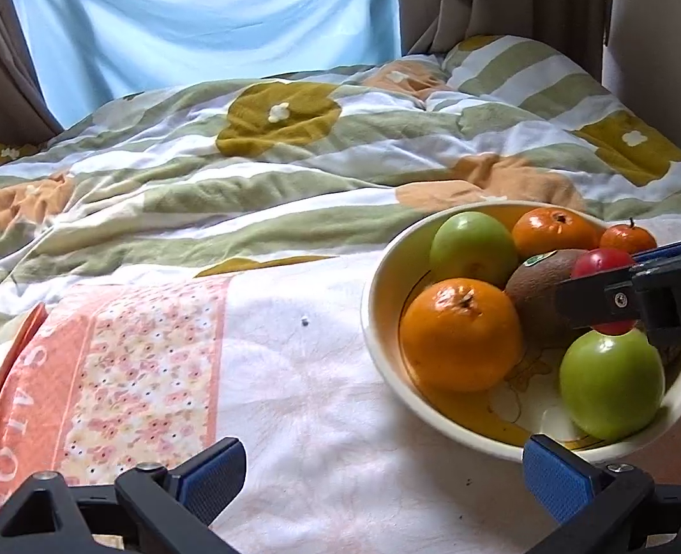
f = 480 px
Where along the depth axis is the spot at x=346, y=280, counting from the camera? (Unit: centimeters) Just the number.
33
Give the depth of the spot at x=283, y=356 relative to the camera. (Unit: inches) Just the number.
11
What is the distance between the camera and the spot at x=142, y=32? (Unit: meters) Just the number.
1.25
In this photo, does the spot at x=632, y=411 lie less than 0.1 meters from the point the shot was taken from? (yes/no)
No
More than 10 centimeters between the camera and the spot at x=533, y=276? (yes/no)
Yes
